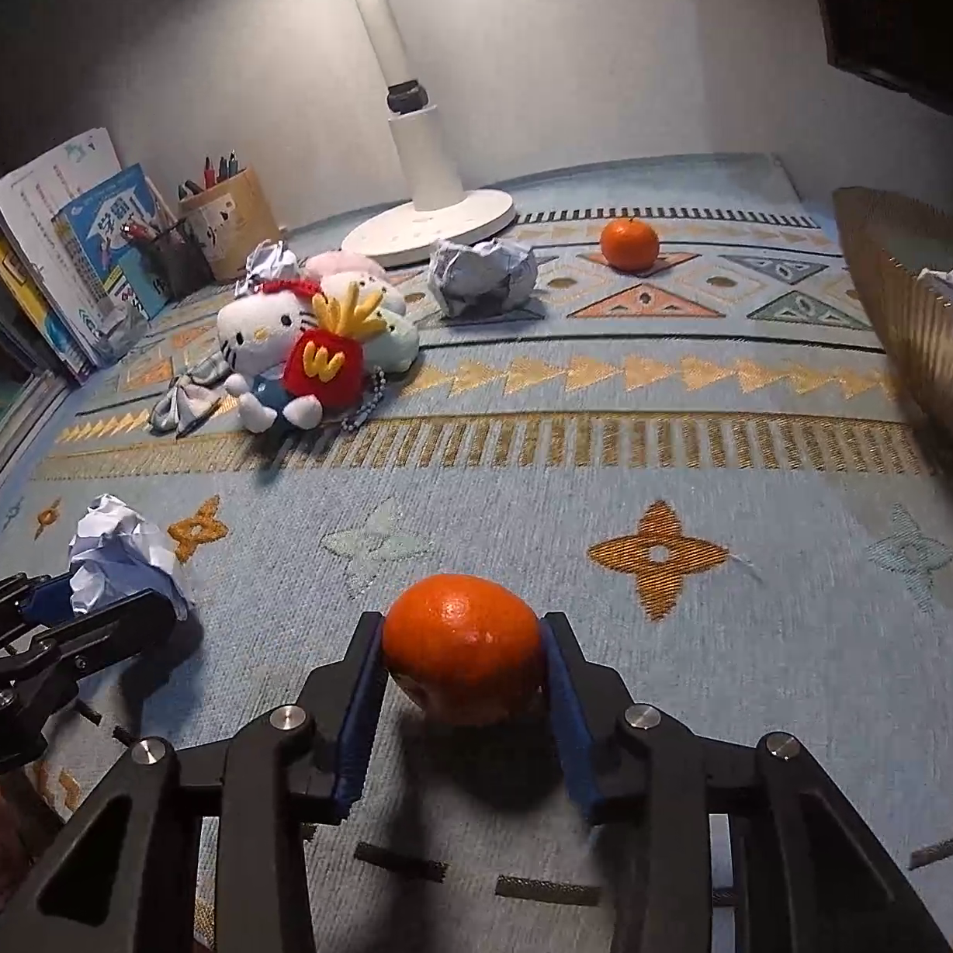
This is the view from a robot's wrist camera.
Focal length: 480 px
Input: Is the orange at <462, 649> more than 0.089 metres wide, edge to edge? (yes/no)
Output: no
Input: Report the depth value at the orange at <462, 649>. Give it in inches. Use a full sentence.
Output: In camera coordinates, the orange at <462, 649> has a depth of 3.8 inches.
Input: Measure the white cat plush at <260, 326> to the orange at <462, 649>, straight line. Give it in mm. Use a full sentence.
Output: The direct distance between the white cat plush at <260, 326> and the orange at <462, 649> works out to 191 millimetres.
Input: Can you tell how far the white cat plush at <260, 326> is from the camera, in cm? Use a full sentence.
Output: From the lens, the white cat plush at <260, 326> is about 21.0 centimetres away.
